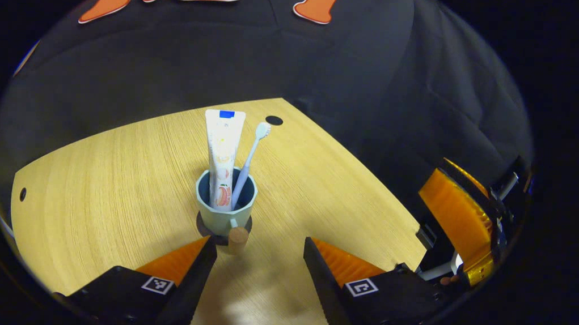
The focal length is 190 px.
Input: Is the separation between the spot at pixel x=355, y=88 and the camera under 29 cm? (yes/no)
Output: No
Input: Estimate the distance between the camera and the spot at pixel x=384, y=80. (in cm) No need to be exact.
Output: 50 cm
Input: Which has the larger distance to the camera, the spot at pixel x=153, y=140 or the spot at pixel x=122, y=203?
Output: The spot at pixel x=153, y=140
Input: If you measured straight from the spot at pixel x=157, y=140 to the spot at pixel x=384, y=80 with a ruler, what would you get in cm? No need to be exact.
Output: 70 cm
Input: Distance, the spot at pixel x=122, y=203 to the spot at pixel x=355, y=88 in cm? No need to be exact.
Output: 72 cm
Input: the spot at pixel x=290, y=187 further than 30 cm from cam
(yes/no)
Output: Yes
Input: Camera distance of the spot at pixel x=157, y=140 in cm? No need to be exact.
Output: 33 cm
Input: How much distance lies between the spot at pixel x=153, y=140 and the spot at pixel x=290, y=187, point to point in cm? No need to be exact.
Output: 33 cm
